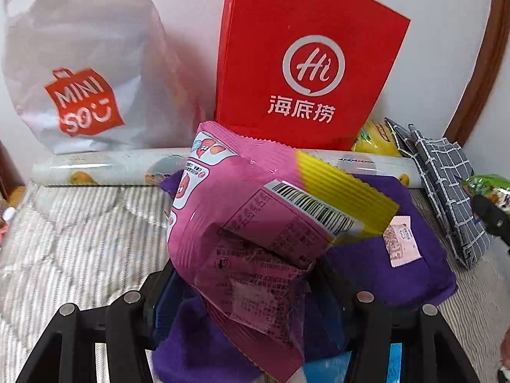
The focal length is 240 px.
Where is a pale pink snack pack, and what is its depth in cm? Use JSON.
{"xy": [233, 217], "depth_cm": 7.8}
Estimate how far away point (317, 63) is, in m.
0.253
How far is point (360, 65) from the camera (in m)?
0.252
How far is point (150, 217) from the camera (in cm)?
25.0
